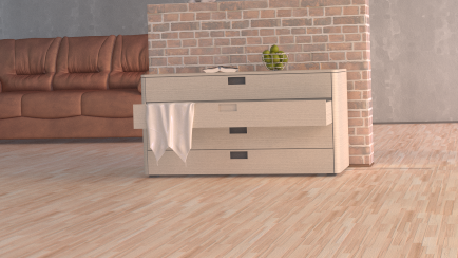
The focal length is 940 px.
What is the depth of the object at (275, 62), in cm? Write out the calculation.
Edges: (261, 56), (289, 56)
Physical size ≈ 16.6 cm
Size in pixels = 289 - 261 = 28 px
Distance from the camera = focal length * physical size / size in pixels = 940 * 16.6 / 28 = 557.3 cm
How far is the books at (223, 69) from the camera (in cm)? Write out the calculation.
Edges: (203, 69), (238, 68)
Physical size ≈ 21.2 cm
Size in pixels = sqrt((238 - 203)^2 + (69 - 68)^2) = 35 px
Distance from the camera = focal length * physical size / size in pixels = 940 * 21.2 / 35 = 569.4 cm
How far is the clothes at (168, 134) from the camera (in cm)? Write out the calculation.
Edges: (158, 102), (158, 163)
Physical size ≈ 34.4 cm
Size in pixels = 163 - 102 = 61 px
Distance from the camera = focal length * physical size / size in pixels = 940 * 34.4 / 61 = 530.1 cm
